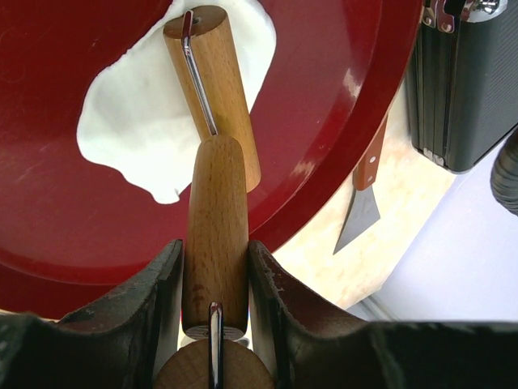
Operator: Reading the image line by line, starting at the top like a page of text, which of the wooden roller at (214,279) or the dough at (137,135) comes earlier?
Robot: the dough
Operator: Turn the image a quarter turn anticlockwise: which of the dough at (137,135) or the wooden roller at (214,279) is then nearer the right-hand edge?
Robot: the wooden roller
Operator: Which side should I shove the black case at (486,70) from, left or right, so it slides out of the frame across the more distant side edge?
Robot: right
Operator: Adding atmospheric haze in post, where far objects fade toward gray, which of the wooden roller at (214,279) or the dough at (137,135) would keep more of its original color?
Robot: the wooden roller
